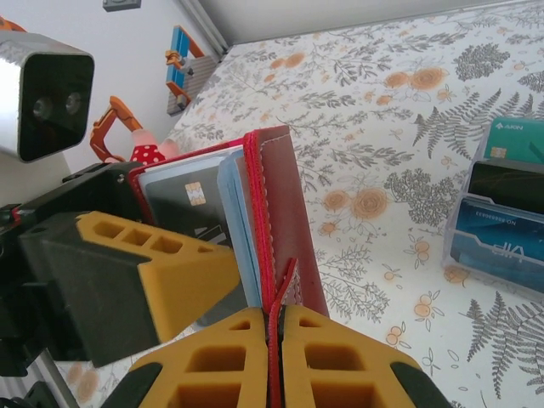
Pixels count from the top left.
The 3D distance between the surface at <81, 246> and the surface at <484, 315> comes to 295 millimeters.
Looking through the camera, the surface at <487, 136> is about 285 millimeters away.
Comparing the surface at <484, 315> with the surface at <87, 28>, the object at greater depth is the surface at <87, 28>.
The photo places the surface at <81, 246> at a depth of 115 millimeters.
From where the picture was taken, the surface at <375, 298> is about 320 millimeters away.
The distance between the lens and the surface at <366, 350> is 68 millimeters.
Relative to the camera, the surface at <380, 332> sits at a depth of 302 millimeters.
